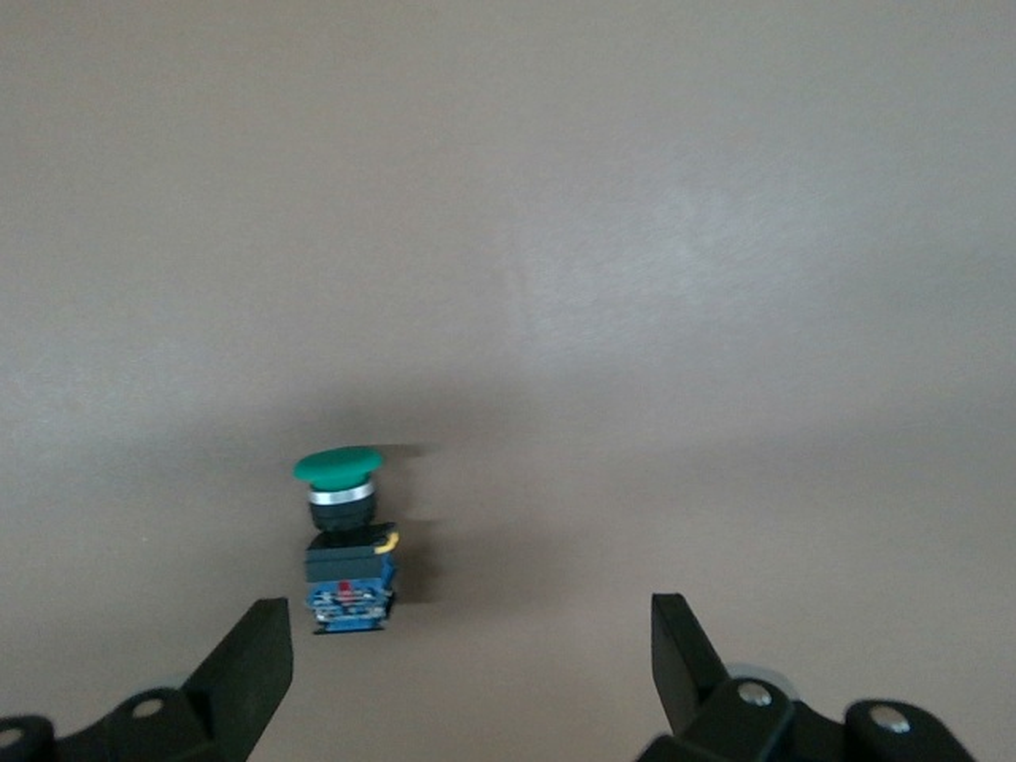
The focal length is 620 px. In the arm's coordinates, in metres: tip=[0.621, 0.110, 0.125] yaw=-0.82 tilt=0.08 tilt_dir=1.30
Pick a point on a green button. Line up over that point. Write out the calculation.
Green button: pixel (340, 469)
Going straight down, the gripper lands at: (497, 496)
Error right in the picture ≈ -0.065 m
Error up in the picture ≈ 0.020 m
Picture right, in the arm's axes = (cos(yaw), sin(yaw)) = (cos(-0.82), sin(-0.82)) = (0.682, -0.731)
Picture up, in the arm's axes = (-sin(yaw), cos(yaw)) = (0.731, 0.682)
Move = error right × picture right + error up × picture up = -0.065 × (0.682, -0.731) + 0.020 × (0.731, 0.682) = (-0.030, 0.061) m
New position = tip + move = (0.621, 0.110) + (-0.030, 0.061) = (0.591, 0.171) m
Length of the move = √((-0.030)² + 0.061²) = 0.068 m
Lined up already (within 0.02 m)? 0.068 ≥ 0.02, so no
